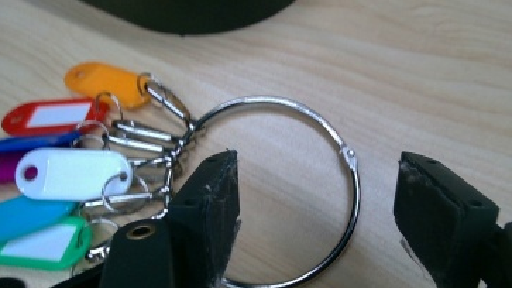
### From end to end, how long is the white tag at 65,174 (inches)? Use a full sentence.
The real-world length of the white tag at 65,174 comes to approximately 1.9 inches.

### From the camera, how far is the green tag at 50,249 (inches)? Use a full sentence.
The distance from the camera to the green tag at 50,249 is 4.7 inches.

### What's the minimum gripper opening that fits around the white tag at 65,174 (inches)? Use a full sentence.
In reality, the white tag at 65,174 is 0.9 inches wide.

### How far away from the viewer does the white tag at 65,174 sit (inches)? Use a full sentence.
From the viewpoint of this photo, the white tag at 65,174 is 5.0 inches away.

